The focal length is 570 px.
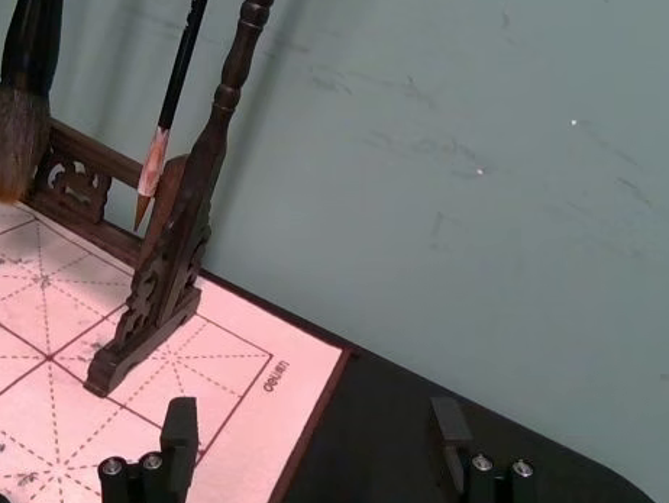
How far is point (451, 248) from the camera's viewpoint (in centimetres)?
40.4

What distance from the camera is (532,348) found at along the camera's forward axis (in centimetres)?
41.7

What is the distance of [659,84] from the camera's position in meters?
0.344

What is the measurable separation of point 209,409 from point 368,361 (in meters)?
0.135

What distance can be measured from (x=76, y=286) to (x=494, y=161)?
284 mm

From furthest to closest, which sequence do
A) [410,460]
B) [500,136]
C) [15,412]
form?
[500,136], [410,460], [15,412]

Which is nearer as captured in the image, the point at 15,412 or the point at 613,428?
the point at 15,412

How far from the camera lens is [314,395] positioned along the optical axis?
1.190 ft

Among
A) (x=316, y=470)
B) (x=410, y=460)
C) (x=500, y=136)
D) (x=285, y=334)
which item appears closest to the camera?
(x=316, y=470)

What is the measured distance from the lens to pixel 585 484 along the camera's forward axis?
39.0 centimetres

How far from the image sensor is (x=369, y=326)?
1.430 feet

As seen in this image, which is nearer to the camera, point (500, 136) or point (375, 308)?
point (500, 136)

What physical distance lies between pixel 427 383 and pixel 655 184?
0.196 m

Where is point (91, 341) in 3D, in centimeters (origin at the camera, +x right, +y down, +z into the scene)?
(-14.2, 5.3, 32.4)

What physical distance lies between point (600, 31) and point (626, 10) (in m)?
0.016

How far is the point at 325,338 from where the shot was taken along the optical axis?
0.421 meters

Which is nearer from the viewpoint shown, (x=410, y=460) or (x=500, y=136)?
(x=410, y=460)

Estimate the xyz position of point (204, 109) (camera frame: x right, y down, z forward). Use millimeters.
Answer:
(-94, -103, 405)

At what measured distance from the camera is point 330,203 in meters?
0.411

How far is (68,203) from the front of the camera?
0.320 meters

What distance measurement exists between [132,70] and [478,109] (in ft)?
0.810

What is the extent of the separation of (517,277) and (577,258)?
3.9 cm

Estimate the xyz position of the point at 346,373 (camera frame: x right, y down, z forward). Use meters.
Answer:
(0.008, 0.083, 0.393)
